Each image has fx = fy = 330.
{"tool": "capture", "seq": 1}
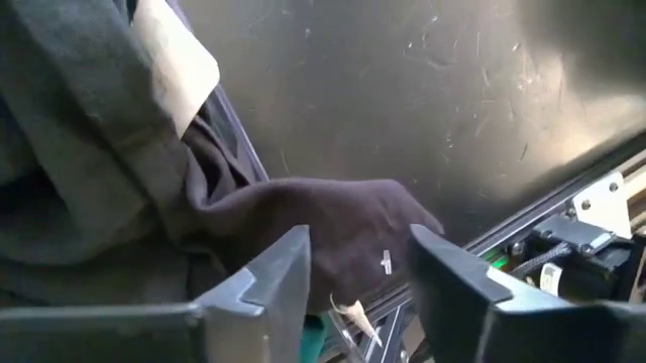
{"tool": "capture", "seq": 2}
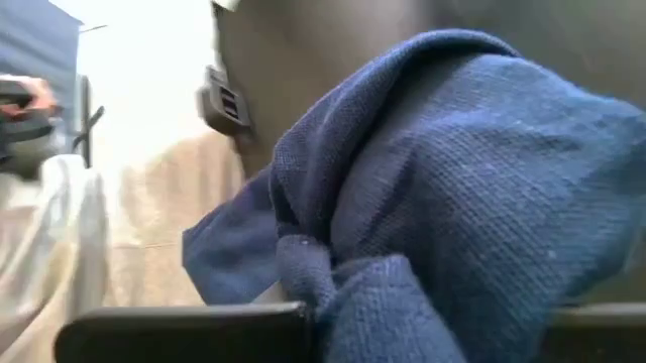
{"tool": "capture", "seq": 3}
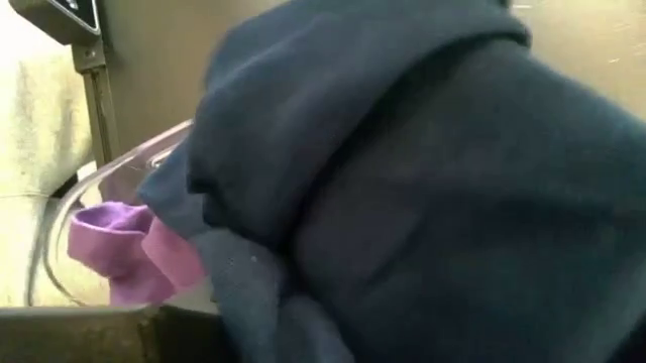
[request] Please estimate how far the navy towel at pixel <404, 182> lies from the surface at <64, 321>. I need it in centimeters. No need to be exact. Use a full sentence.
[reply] Measured point to point, the navy towel at pixel <404, 182> and the surface at <64, 321> are 6 cm apart.
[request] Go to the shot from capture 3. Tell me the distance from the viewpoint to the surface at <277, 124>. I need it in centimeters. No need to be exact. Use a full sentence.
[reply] The range from the camera to the surface at <277, 124> is 7 cm.
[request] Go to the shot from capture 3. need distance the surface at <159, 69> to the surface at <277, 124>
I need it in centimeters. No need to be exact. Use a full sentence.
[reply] Taking depth into account, the surface at <159, 69> and the surface at <277, 124> are 24 cm apart.
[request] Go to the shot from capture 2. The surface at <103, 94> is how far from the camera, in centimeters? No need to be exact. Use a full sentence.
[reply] The surface at <103, 94> has a depth from the camera of 212 cm.
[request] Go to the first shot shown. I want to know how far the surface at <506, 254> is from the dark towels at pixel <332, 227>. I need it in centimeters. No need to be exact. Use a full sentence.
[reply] Taking depth into account, the surface at <506, 254> and the dark towels at pixel <332, 227> are 18 cm apart.
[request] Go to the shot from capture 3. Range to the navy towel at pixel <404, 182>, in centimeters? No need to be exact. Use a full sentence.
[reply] The image puts the navy towel at pixel <404, 182> at a depth of 7 cm.
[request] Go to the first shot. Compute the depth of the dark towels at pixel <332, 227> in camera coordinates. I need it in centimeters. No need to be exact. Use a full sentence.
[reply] The distance between the lens and the dark towels at pixel <332, 227> is 13 cm.
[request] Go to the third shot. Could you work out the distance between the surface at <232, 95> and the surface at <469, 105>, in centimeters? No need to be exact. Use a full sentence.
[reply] A straight line from the surface at <232, 95> to the surface at <469, 105> would be 5 cm long.
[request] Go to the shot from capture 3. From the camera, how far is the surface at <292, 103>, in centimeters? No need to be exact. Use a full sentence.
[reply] The distance from the camera to the surface at <292, 103> is 7 cm.
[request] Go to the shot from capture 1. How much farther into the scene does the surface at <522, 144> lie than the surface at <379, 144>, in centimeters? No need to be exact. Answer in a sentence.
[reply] The depth of the surface at <522, 144> minus the depth of the surface at <379, 144> comes out to 3 cm.
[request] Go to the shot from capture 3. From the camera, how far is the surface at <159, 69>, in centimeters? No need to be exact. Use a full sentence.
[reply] The surface at <159, 69> lies at roughly 26 cm from the camera.
